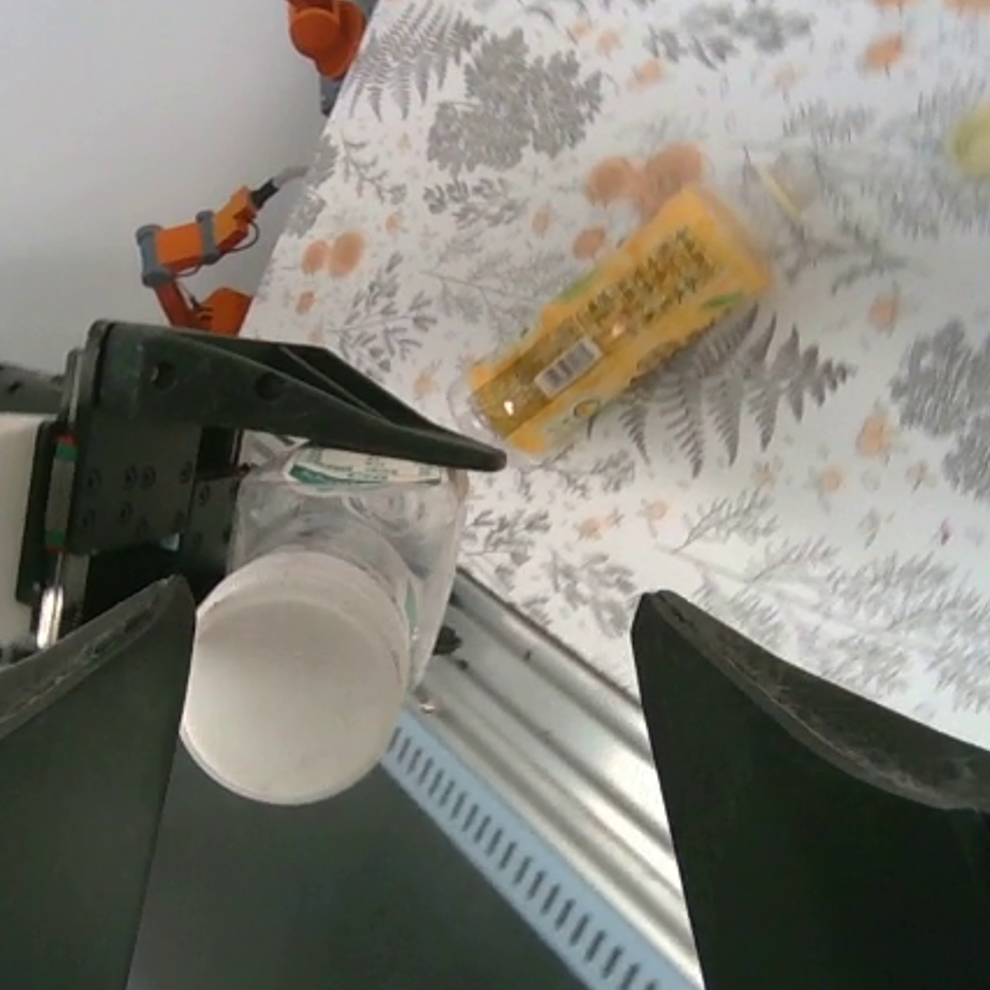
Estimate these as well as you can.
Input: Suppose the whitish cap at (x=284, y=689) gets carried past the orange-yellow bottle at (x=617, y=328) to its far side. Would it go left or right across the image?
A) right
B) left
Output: A) right
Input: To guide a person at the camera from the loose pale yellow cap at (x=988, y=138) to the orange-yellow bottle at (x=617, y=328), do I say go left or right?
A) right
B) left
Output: B) left
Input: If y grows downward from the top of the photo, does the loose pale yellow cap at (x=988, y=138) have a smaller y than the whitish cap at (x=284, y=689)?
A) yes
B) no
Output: A) yes
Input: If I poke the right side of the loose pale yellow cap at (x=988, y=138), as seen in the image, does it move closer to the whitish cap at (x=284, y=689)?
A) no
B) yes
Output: B) yes
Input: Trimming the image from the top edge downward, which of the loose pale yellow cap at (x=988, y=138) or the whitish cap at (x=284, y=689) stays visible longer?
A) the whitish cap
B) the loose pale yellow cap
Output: A) the whitish cap
